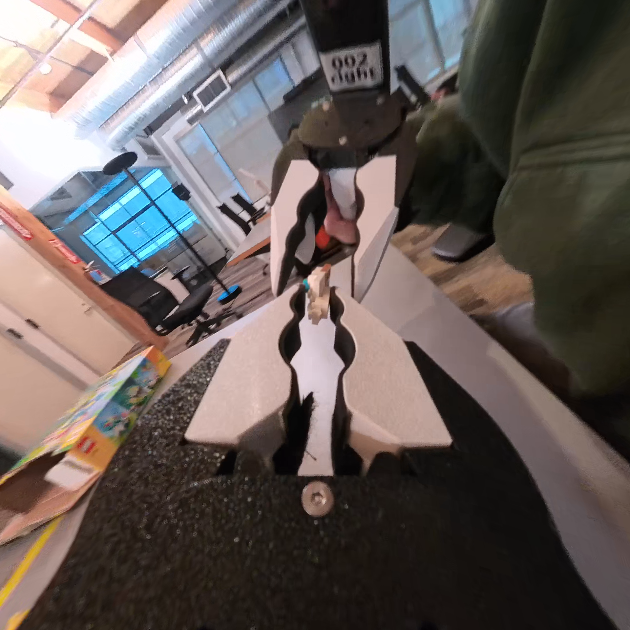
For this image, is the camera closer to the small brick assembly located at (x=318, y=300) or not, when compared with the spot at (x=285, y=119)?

yes

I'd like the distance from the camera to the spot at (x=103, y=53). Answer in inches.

129.1 inches

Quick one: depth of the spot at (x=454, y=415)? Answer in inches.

2.7 inches

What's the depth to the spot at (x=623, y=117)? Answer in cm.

11.0 centimeters

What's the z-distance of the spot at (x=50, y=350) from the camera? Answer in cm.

349.7 centimeters

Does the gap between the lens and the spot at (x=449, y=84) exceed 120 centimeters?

yes

